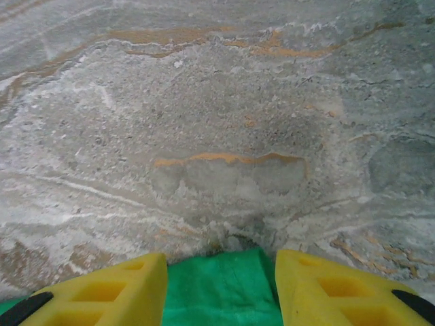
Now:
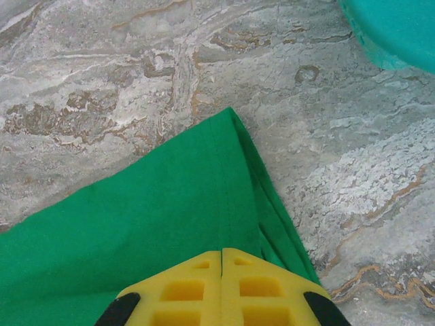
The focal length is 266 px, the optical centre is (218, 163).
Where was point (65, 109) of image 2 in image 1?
[67, 266]
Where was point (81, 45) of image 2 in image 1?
[96, 174]
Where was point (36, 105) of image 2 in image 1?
[18, 244]
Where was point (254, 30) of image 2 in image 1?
[413, 250]
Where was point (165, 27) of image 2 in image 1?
[251, 192]
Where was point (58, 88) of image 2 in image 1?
[55, 230]
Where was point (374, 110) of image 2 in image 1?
out of view
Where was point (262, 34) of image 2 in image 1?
[427, 261]
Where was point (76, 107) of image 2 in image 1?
[86, 270]
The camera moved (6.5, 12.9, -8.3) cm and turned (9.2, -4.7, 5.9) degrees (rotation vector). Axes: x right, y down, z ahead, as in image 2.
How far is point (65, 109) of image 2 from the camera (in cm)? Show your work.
Match in image 1: (67, 266)
Lens distortion: small
Corrected for the turn = (67, 266) rotated by (-9.2, 4.7, -5.9) degrees = (97, 328)
Shift in y = 328 − 109 = 219 px
Pixels from centre = 328 − 163 = 165 px
Depth = (focal length × move down − pixels from centre × move ahead) ÷ shift = (266 × 12.9 − 165 × (-8.3)) ÷ 219 = (3431.4 − (-1369.5)) ÷ 219 = 4800.9 ÷ 219 = 21.9 cm
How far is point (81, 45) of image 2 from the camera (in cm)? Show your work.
Match in image 1: (96, 174)
Lens distortion: small
Corrected for the turn = (96, 174) rotated by (-9.2, 4.7, -5.9) degrees = (123, 228)
Shift in y = 228 − 45 = 183 px
Pixels from centre = 228 − 163 = 65 px
Depth = (focal length × move down − pixels from centre × move ahead) ÷ shift = (266 × 12.9 − 65 × (-8.3)) ÷ 183 = (3431.4 − (-539.5)) ÷ 183 = 3970.9 ÷ 183 = 21.7 cm
